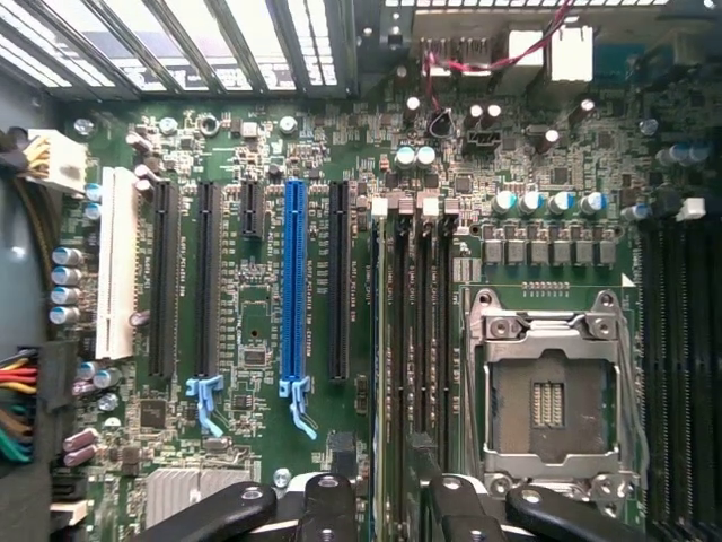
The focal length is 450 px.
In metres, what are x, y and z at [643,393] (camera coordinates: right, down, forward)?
(0.130, 0.054, 0.202)

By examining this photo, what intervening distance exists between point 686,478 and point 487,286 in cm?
12.3

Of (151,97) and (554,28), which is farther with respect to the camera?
(151,97)

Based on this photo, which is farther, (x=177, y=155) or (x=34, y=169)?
(x=177, y=155)

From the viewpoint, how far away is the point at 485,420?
198mm

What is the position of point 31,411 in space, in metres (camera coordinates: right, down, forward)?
(-0.139, 0.057, 0.186)

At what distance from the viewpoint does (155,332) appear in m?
0.20

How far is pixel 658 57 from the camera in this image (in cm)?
20.0

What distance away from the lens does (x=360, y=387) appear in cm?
20.5

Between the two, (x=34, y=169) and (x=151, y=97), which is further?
(x=151, y=97)

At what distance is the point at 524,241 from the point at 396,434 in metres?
0.10

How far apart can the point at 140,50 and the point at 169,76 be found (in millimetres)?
20

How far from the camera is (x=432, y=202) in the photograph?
0.624 feet

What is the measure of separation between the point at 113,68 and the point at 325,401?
17.3cm

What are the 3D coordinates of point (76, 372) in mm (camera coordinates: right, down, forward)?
(-131, 44, 202)

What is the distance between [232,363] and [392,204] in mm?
104

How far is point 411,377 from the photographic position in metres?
0.20

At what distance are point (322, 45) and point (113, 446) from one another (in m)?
0.20

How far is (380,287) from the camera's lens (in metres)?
0.20

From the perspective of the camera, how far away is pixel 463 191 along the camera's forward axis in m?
0.21

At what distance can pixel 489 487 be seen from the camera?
0.20 meters
